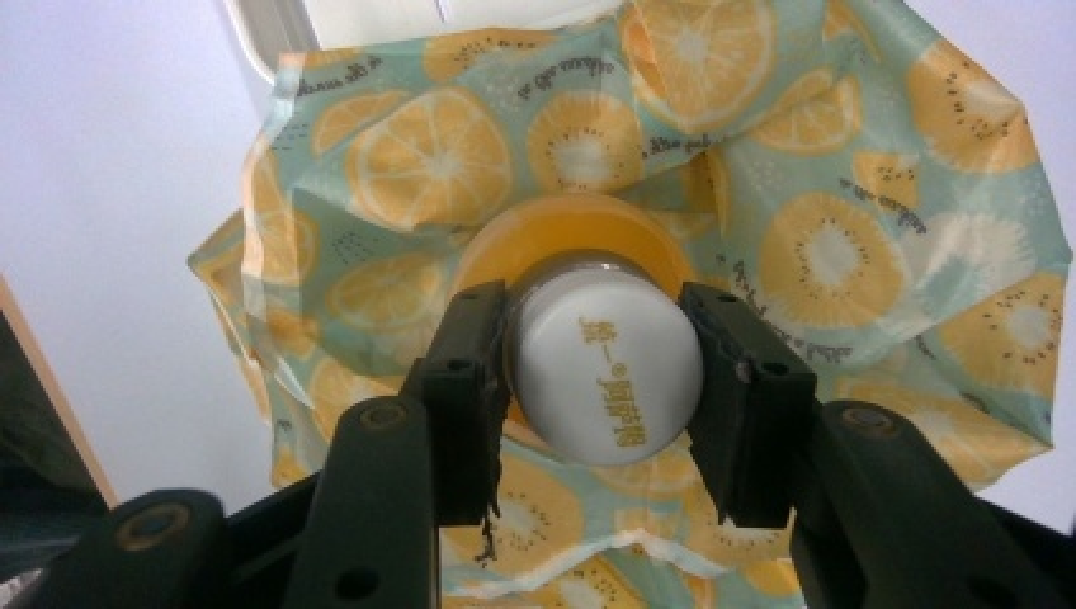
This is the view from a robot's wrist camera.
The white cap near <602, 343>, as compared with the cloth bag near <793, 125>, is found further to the left in the image.
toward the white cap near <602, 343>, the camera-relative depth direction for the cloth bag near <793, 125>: closer
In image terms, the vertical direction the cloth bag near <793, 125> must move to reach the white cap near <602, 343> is down.
